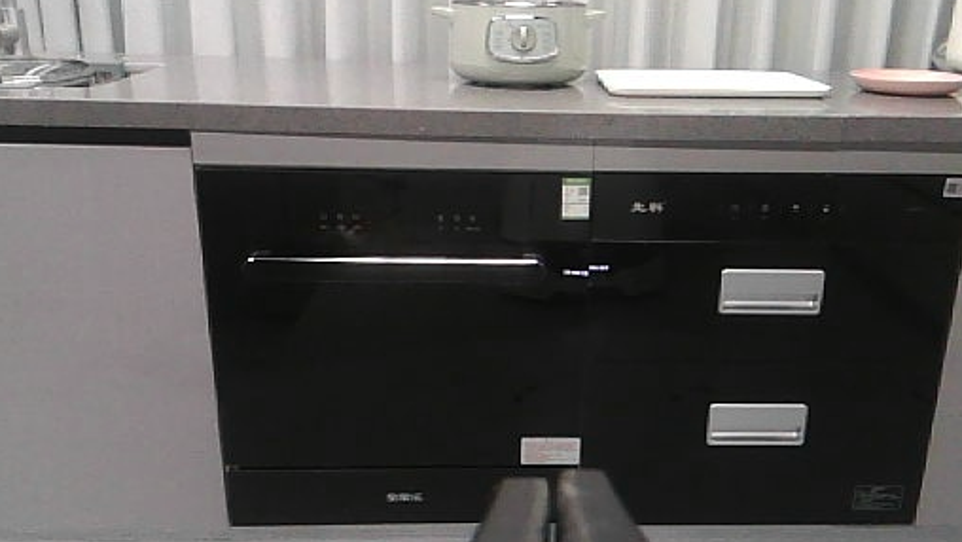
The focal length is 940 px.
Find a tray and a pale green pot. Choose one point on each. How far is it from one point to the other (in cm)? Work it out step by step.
Tray: pixel (714, 82), depth ~ 166.7 cm
Pale green pot: pixel (516, 42), depth ~ 153.8 cm
Difference in the image plane ~ 35.1 cm
Depth difference = 166.7 - 153.8 = 12.9 cm
Straight-line distance = sqrt(difference in the image plane**2 + depth difference**2) = sqrt(35.1**2 + 12.9**2) = 37.4 cm
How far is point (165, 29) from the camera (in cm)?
194.7
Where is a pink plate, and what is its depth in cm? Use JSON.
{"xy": [909, 82], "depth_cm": 157.7}
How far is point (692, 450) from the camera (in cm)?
158.9
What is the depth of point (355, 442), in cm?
154.7
